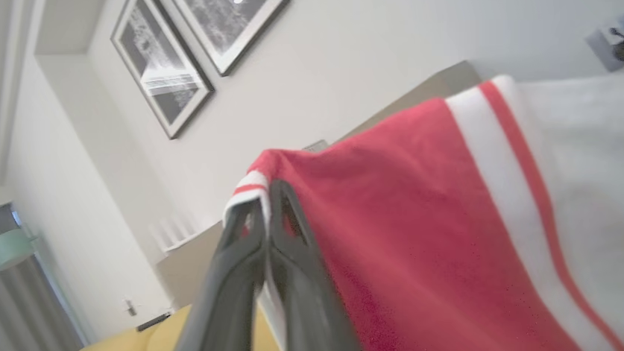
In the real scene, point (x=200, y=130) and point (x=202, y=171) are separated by 0.6 feet, point to point.
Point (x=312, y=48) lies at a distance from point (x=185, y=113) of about 2.1 feet.
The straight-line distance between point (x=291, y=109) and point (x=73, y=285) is 7.4 feet.
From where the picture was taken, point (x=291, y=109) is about 4.2 feet away.
